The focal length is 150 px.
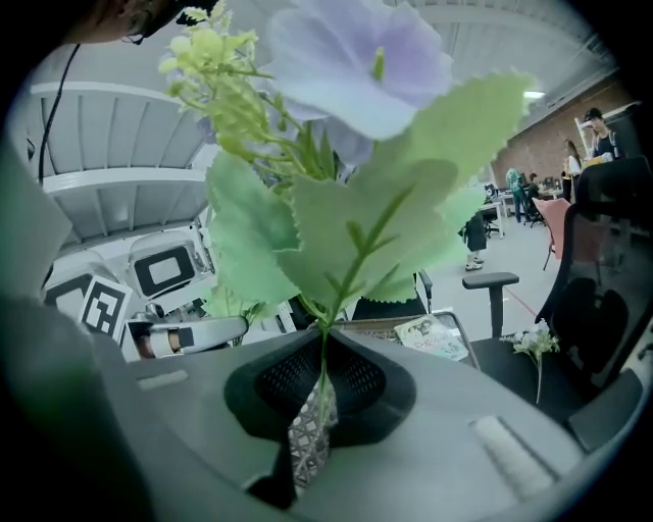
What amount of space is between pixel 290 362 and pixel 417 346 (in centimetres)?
47.7

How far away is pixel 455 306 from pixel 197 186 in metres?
2.289

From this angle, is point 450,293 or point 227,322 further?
point 450,293

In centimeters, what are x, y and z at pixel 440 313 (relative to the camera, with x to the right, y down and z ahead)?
(41.9, 21.2, 47.7)

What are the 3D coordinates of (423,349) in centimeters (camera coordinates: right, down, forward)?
(27.9, 26.8, 36.2)

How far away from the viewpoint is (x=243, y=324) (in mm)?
156

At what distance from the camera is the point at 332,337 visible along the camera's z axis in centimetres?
9.0

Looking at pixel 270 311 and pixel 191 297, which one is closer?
pixel 270 311

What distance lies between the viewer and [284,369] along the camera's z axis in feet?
0.211

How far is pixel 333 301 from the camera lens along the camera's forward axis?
8.9 centimetres

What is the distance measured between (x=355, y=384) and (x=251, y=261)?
9.6 centimetres

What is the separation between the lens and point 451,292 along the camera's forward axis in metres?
1.589

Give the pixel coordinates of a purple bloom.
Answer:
(352, 62)

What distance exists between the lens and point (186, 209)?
67.9 centimetres

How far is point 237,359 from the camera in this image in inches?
2.25

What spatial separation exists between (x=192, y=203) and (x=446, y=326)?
1249 mm

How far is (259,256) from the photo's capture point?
91 millimetres

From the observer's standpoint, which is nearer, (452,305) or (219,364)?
(219,364)
